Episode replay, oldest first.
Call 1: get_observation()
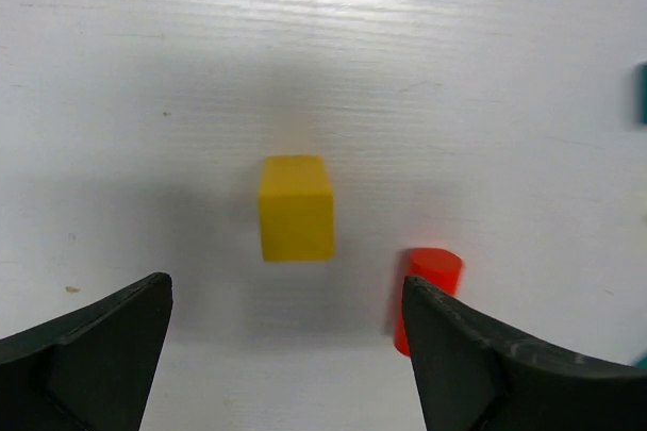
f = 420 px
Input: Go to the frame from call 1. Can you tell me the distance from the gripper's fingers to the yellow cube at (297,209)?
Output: approx. 0.029 m
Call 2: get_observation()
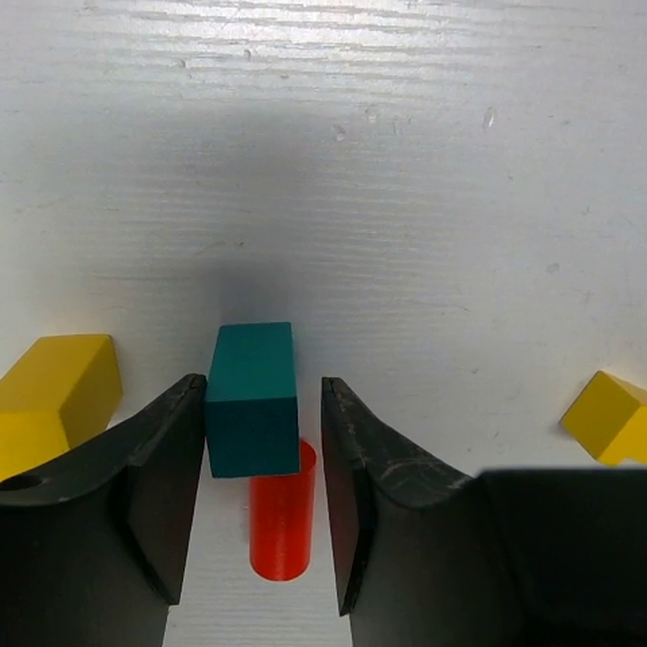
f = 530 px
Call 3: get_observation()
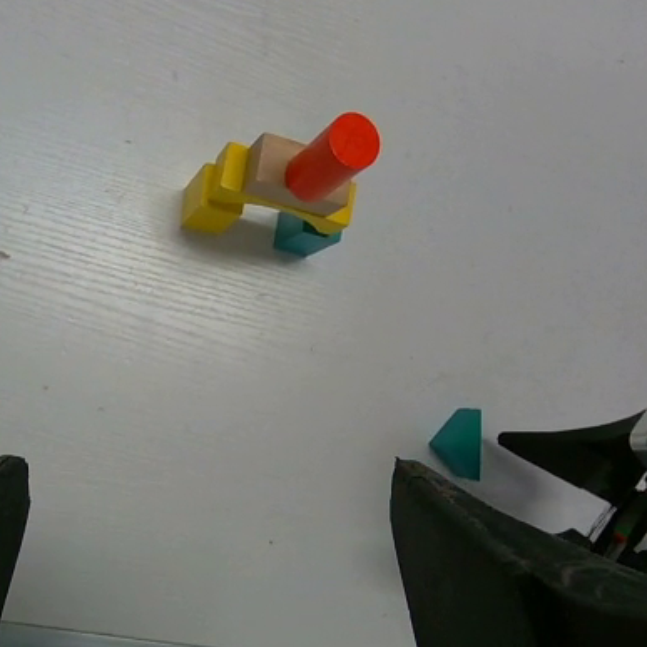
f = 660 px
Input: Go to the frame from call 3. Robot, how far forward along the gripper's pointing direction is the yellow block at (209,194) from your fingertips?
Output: approx. 0.228 m
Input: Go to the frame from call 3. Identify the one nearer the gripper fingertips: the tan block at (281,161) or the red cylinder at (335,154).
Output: the red cylinder
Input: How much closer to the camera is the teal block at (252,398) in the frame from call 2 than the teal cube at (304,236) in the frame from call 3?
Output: 0.248 m
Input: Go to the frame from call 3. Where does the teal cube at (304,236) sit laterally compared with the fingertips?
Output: right 0.048 m
